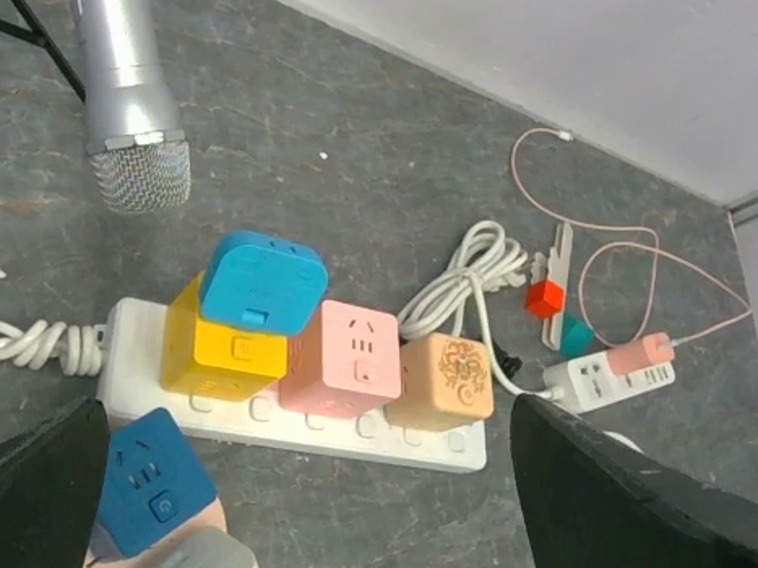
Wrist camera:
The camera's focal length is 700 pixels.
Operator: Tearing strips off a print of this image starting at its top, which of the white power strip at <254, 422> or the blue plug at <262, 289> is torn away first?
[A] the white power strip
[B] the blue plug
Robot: B
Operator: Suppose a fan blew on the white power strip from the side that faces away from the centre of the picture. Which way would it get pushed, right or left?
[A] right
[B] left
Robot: A
